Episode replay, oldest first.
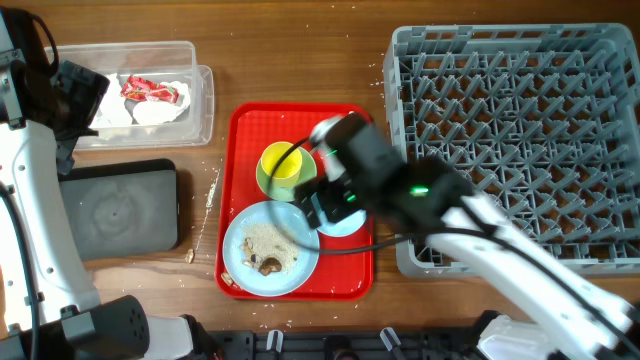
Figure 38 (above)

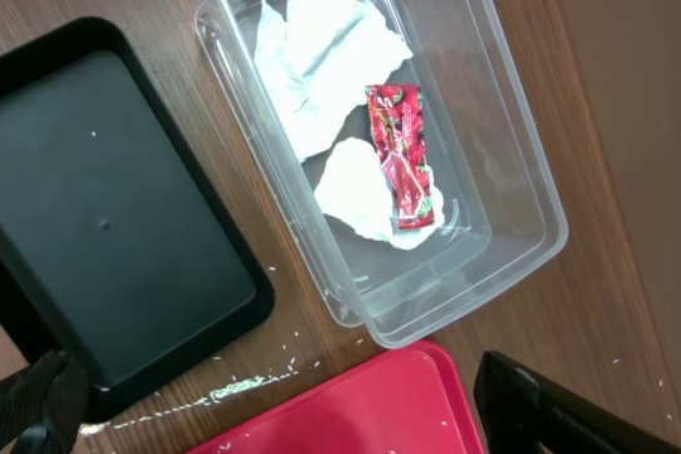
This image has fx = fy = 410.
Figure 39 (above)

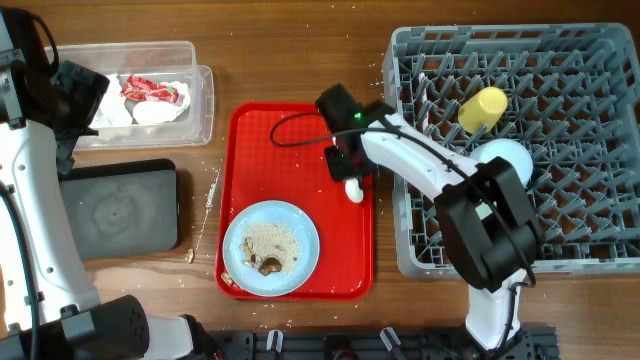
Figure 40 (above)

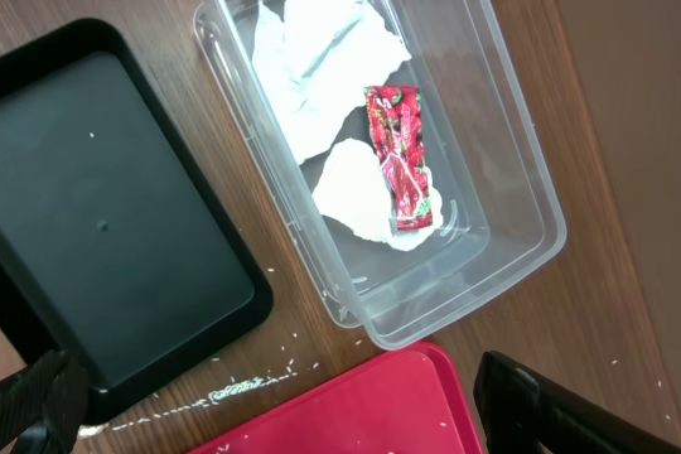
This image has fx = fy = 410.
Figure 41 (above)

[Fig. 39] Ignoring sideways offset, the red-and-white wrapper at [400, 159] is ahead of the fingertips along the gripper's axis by 293 mm.
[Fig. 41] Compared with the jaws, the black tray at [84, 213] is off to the left.
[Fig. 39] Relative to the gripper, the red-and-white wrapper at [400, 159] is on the right.
